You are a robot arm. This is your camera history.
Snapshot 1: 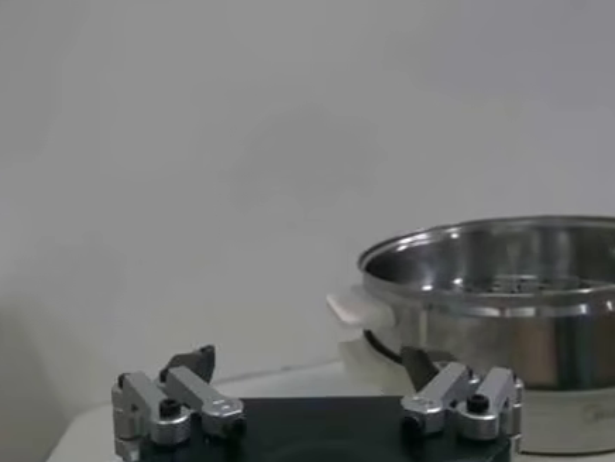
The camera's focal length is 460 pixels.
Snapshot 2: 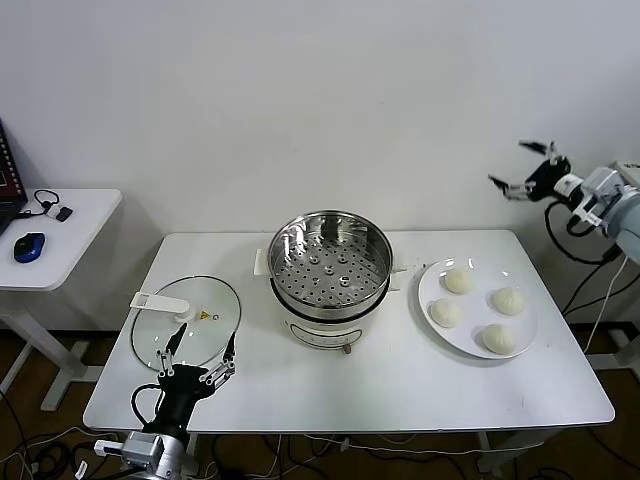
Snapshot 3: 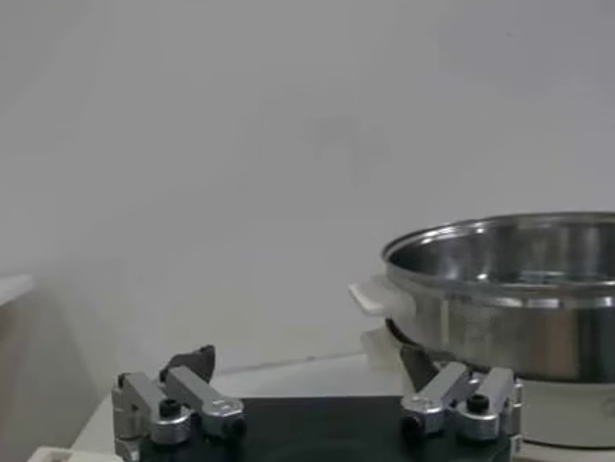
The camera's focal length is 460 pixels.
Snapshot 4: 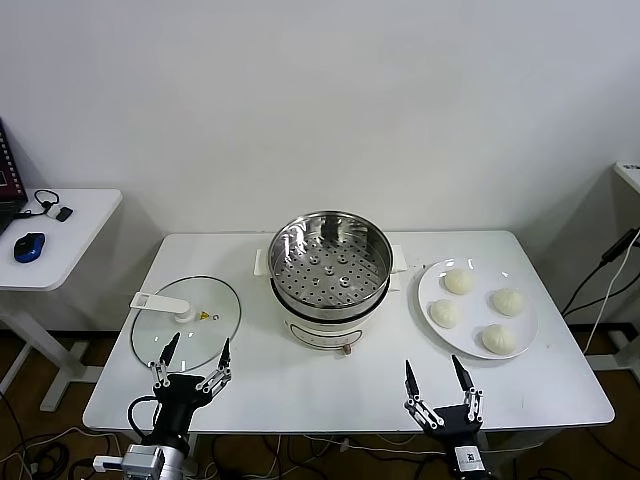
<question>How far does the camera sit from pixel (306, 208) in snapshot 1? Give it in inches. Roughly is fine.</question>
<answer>28</answer>
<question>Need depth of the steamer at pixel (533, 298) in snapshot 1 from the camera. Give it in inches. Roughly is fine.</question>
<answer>13</answer>
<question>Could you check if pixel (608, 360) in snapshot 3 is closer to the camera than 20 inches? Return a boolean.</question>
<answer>true</answer>
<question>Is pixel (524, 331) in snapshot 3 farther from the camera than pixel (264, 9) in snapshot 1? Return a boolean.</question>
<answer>false</answer>
